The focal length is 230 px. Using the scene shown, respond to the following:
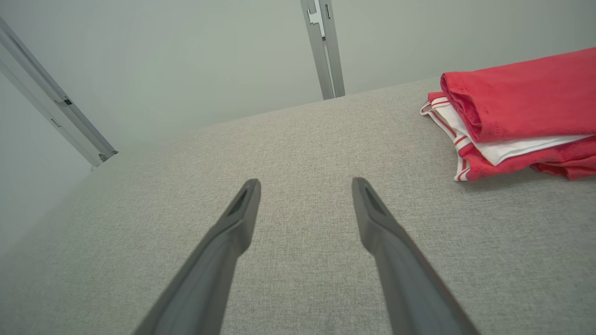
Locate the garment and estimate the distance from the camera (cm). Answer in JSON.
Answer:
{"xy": [516, 111], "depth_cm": 19.9}

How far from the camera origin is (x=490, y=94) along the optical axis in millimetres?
227

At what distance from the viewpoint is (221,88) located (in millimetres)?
792

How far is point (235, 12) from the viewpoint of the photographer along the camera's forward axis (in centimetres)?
64.3

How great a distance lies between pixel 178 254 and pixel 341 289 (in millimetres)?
184

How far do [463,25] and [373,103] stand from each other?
453mm

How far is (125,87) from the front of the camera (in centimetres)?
83.3

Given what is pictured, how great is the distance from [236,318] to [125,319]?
0.127m

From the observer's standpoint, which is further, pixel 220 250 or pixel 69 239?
pixel 69 239

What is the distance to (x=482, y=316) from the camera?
0.488 ft

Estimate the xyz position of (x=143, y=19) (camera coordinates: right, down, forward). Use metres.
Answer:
(-0.466, -0.444, 0.683)

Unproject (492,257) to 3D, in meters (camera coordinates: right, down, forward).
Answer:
(0.148, 0.071, 0.169)

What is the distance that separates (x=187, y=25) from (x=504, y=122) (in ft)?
2.621

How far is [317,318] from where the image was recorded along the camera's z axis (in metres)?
0.177

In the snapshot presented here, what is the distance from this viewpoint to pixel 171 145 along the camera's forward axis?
1.648 ft

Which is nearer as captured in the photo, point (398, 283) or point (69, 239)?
point (398, 283)

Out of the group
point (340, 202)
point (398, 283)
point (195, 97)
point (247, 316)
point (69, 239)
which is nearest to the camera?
point (398, 283)

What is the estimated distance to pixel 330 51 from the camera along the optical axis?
680 millimetres
